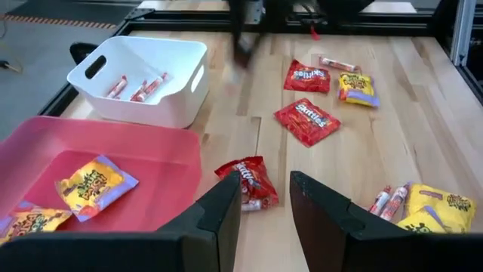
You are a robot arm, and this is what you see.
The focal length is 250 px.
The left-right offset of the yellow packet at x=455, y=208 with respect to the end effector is 236 millimetres right.
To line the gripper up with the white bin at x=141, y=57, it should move 208 millimetres left and 41 millimetres up.
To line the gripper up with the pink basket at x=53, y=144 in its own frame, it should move 302 millimetres left and 80 millimetres down.
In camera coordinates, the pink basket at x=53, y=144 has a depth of 370 millimetres.
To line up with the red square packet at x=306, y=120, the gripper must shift right.
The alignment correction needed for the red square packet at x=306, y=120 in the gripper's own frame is 89 millimetres right and 52 millimetres down.
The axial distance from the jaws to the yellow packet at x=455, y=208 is 141 millimetres.
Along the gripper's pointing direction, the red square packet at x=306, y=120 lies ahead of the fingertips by 283 millimetres.
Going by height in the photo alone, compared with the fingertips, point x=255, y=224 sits lower.
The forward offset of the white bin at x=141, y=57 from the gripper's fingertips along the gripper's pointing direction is 395 millimetres.
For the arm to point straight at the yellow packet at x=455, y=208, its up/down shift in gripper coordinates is 117 millimetres down.
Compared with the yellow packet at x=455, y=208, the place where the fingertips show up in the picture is higher.
